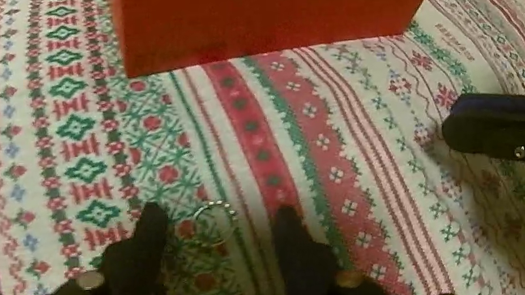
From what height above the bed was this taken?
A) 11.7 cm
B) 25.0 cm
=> A) 11.7 cm
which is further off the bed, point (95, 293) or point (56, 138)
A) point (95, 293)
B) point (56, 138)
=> A) point (95, 293)
